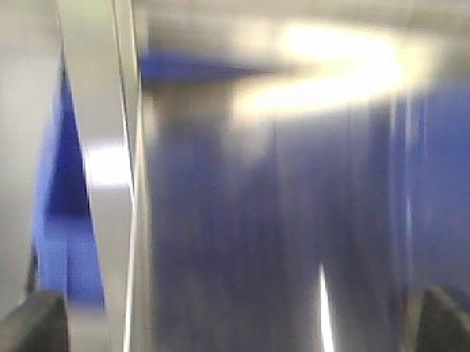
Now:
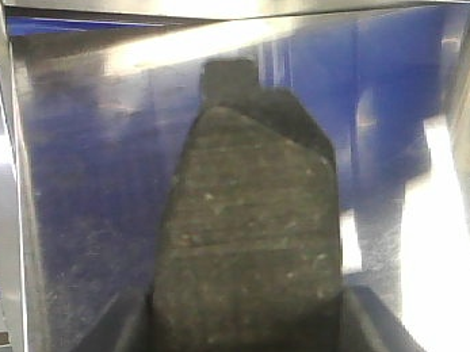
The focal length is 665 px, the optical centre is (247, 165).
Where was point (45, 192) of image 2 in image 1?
[161, 245]
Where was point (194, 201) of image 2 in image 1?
moved
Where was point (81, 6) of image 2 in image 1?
[213, 48]
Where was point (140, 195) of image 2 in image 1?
[255, 264]
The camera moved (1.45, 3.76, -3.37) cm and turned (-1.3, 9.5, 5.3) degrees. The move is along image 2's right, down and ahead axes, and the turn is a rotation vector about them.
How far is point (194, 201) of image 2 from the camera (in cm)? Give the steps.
In image 1: it moved, so can't triangulate
Depth ≈ 11.5 cm
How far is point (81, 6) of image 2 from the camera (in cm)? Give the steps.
In image 1: (213, 48)
Lens distortion: small
With the camera's turn undone = (213, 48) rotated by (1.3, -9.5, -5.3) degrees = (88, 38)
Disparity in y = 38 - 6 = 32 px
Pixels from centre = 38 - 165 = -127 px
Depth = (focal length · move down - pixels from centre · move ahead) / disparity = (665 · 3.76 - (-127) · (-3.37)) / 32 = (2500.4 - 427.99) / 32 = 2072.41 / 32 = 64.8 cm
